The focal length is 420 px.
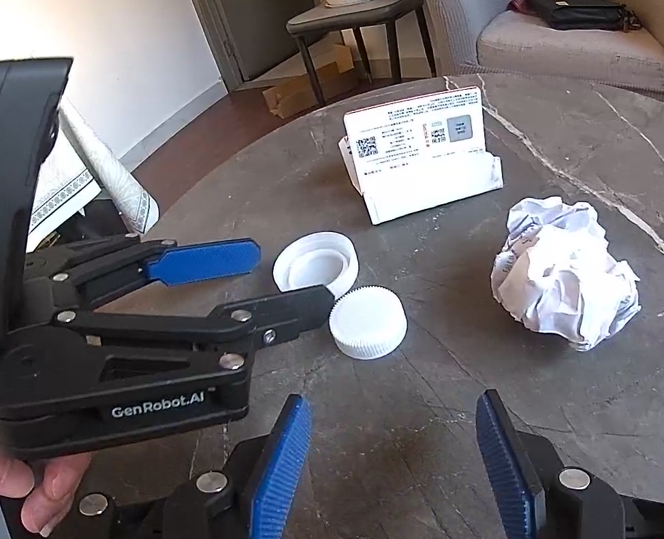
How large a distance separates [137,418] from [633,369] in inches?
6.59

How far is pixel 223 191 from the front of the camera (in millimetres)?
300

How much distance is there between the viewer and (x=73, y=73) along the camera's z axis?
1566mm

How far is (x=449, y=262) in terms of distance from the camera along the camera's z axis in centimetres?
18.9

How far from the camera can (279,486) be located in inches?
3.35

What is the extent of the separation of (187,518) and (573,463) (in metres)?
0.117

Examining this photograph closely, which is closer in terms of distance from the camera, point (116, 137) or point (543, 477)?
point (543, 477)

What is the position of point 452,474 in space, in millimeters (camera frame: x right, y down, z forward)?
(39, 68, 123)

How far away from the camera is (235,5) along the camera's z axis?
209.5 centimetres

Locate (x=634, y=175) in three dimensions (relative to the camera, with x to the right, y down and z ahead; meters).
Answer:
(0.173, -0.059, 0.193)

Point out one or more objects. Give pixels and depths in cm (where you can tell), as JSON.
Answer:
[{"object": "white ring-shaped lid", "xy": [319, 262]}, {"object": "torn-open white carton", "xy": [428, 160], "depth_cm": 22.3}, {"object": "ribbed white cap", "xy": [370, 323], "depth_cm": 16.5}, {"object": "crumpled paper ball", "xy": [564, 275], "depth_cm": 12.4}]

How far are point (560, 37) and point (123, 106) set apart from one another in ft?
6.454

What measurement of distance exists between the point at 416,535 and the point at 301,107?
1809mm

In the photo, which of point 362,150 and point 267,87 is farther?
point 267,87

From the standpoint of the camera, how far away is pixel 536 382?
0.136 m

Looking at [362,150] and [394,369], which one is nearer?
[394,369]

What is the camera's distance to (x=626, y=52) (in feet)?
2.261

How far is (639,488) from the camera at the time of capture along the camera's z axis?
0.094 m
